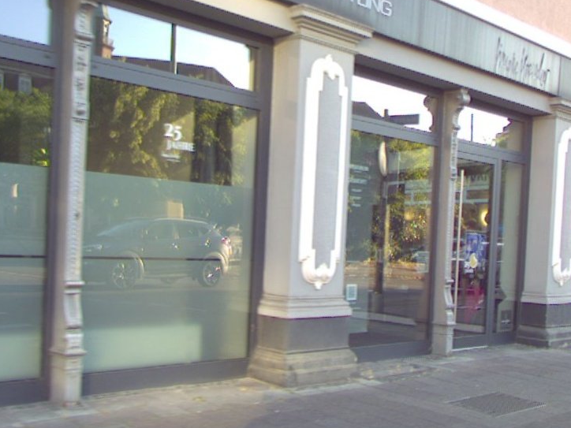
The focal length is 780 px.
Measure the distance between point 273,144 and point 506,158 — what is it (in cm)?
541

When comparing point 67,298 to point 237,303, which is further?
point 237,303

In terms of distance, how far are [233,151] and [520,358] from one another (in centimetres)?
420

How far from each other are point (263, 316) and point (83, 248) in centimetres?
202

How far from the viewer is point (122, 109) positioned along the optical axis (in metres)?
9.15

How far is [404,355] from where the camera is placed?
8.66 metres

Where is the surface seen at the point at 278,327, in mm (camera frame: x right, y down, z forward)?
(-80, 981, 6993)

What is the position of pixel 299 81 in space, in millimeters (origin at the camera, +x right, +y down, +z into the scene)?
(111, -1126, 7035)

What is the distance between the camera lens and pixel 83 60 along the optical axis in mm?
5603

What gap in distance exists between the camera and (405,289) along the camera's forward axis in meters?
13.0

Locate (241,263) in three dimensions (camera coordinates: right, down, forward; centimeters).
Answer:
(-42, 45, 737)

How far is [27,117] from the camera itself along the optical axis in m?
11.1

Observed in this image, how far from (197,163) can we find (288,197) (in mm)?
875

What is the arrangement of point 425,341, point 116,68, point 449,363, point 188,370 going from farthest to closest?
1. point 425,341
2. point 449,363
3. point 188,370
4. point 116,68

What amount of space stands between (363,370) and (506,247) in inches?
168

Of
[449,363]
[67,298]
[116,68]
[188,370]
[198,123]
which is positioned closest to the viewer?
[67,298]

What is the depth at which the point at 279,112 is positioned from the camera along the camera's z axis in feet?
23.5

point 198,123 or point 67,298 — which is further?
point 198,123

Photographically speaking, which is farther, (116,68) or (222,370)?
(222,370)

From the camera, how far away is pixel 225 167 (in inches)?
290

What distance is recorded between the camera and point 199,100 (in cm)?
705

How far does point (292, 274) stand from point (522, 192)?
5130mm

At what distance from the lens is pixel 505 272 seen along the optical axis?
434 inches
